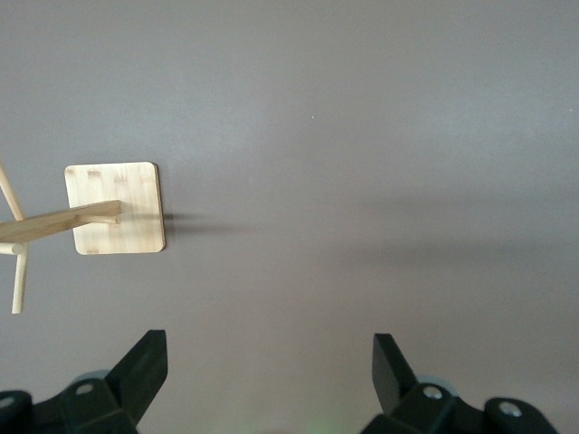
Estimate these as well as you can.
camera-to-spot at pixel (x=549, y=252) minus camera-to-spot at pixel (x=80, y=212)? Answer in a sentence.
Answer:
Subtracting the depth of the spot at pixel (x=80, y=212) from that of the spot at pixel (x=549, y=252) gives 5.2 inches.
At what distance from the camera does the spot at pixel (x=232, y=119) appear? Answer in a sentence.
Answer:
The range from the camera to the spot at pixel (x=232, y=119) is 23.5 inches.
Depth of the spot at pixel (x=372, y=192) from the viewer? Answer in a sentence.
Answer:
The spot at pixel (x=372, y=192) has a depth from the camera of 24.2 inches.
Please tell me the depth of the spot at pixel (x=232, y=42) as seen from the camera. Answer in a sentence.
Answer:
The camera sees the spot at pixel (x=232, y=42) at a depth of 22.7 inches.
